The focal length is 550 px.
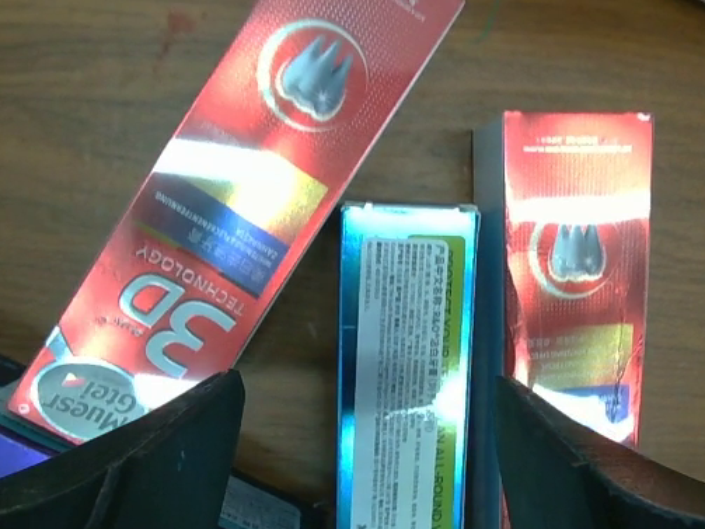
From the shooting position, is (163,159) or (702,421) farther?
(702,421)

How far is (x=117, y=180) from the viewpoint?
0.716ft

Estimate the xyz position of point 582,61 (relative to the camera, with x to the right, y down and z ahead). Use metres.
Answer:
(0.097, -0.086, 0.227)

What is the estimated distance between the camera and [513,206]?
0.616 ft

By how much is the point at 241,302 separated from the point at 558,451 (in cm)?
12.2

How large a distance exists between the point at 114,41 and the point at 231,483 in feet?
0.573

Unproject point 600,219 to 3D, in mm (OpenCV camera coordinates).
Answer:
(89, -16, 189)

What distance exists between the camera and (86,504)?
0.242 feet

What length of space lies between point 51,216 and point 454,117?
16.2cm

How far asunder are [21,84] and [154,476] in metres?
0.180

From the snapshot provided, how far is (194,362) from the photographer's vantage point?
18.6 cm

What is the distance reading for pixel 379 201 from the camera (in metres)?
0.225

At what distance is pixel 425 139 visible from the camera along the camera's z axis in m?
0.225

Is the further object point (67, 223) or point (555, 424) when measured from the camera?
point (67, 223)

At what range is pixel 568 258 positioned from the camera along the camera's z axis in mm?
190

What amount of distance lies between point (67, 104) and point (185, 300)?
0.093 metres

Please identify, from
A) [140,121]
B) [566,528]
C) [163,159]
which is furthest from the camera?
[140,121]

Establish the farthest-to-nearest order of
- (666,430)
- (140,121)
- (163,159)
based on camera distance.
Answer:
(666,430) → (140,121) → (163,159)

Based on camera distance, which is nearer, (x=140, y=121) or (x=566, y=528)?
(x=566, y=528)

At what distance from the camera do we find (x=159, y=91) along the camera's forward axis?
8.55 inches

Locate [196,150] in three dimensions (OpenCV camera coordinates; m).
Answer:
(-0.050, -0.036, 0.182)

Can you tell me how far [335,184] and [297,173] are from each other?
0.013 meters

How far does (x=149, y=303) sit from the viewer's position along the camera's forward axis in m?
0.184
